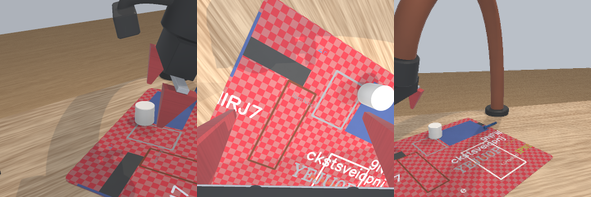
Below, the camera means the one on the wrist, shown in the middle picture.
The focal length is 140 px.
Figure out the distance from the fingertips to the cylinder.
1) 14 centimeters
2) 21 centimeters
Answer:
1
